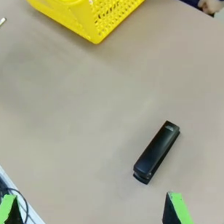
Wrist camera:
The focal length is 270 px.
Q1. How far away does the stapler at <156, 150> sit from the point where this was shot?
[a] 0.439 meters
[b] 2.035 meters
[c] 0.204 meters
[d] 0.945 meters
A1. a

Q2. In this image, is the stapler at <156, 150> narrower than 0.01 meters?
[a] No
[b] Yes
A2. a

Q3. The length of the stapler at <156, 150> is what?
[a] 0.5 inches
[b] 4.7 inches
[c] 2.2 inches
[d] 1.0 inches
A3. b

